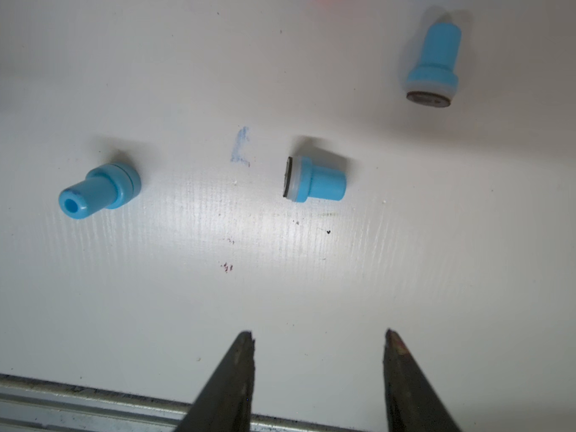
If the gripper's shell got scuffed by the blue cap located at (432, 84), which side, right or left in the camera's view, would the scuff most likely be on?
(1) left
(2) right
2
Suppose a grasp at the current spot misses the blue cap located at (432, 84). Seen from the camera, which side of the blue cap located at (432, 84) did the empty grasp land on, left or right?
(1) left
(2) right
1
